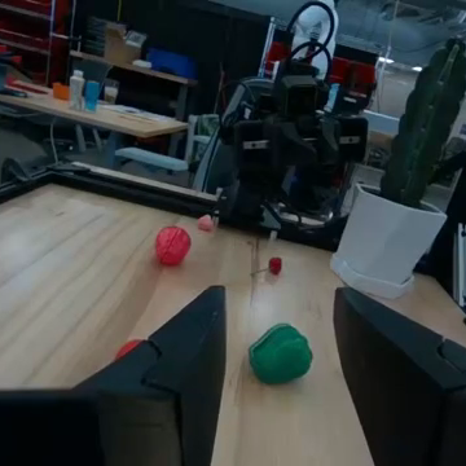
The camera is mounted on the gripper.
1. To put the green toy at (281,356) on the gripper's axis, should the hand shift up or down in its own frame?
down
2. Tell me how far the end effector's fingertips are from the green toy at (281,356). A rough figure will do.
283 millimeters
